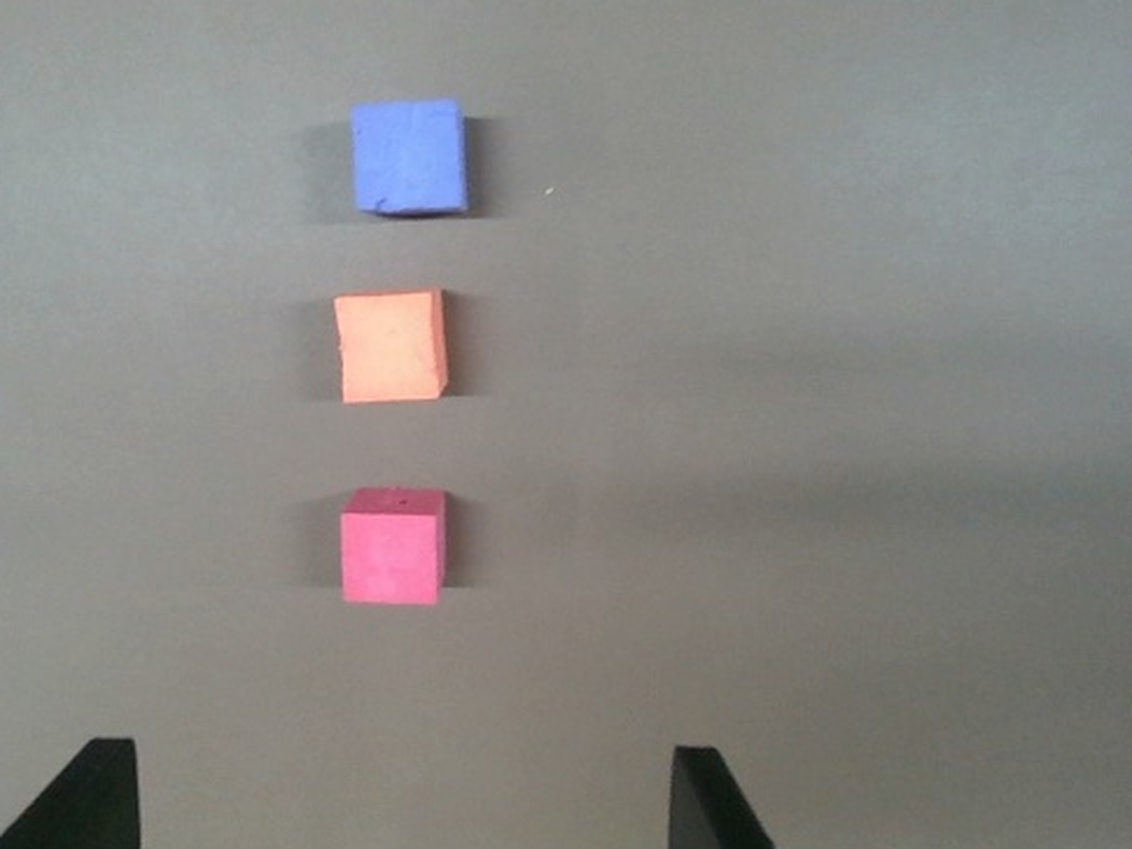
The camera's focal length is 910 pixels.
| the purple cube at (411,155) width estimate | 6.5 cm |
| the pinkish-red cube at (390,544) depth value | 56.8 cm |
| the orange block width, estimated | 6.4 cm |
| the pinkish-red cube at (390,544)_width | 6.6 cm |
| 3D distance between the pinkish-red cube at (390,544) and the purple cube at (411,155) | 23.4 cm |
